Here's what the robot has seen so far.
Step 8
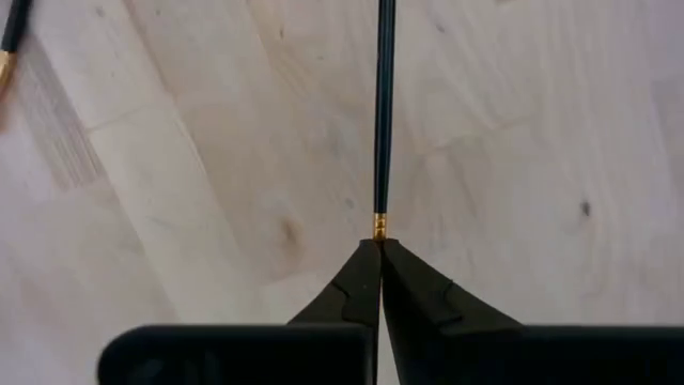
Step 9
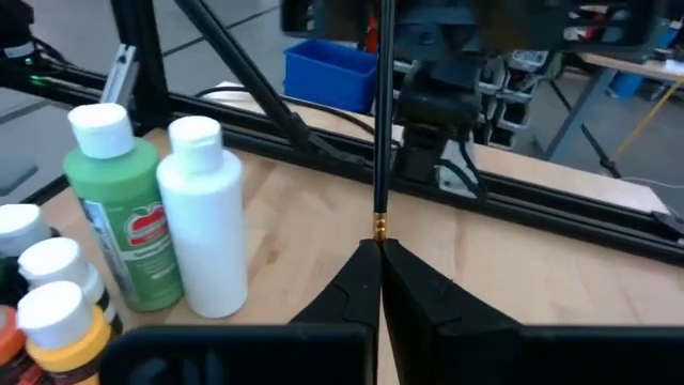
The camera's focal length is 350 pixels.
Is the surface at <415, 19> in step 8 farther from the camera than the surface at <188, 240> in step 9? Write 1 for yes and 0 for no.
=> 0
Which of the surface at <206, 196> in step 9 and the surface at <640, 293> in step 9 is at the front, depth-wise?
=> The surface at <206, 196> in step 9.
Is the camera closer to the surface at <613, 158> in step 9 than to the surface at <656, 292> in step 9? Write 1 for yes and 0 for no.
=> 0
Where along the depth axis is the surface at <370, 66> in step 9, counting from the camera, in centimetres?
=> 207.0 cm.
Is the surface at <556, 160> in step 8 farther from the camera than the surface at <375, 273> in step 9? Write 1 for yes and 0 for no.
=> 1
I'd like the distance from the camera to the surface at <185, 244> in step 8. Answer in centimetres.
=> 17.3 cm.
